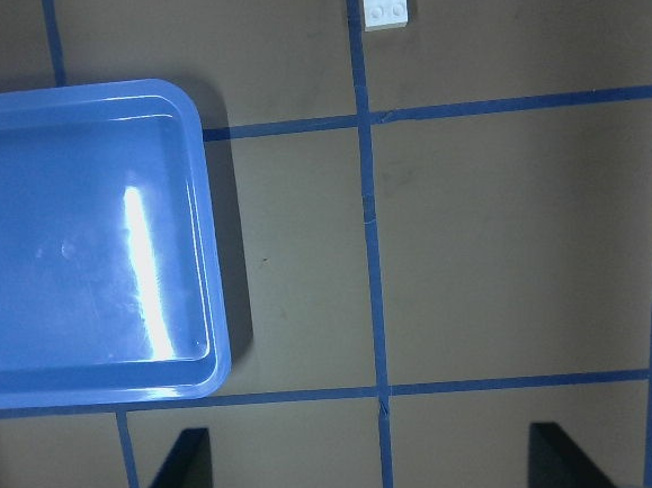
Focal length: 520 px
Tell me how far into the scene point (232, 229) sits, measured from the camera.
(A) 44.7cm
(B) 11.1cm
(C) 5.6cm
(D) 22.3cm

A

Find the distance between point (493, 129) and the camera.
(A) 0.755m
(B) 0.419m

B

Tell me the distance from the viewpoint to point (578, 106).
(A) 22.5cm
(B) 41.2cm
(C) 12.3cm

B

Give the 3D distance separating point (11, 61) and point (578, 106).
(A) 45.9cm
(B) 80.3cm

A

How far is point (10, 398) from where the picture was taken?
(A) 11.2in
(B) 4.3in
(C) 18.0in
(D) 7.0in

C

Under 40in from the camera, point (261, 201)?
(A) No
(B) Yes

B

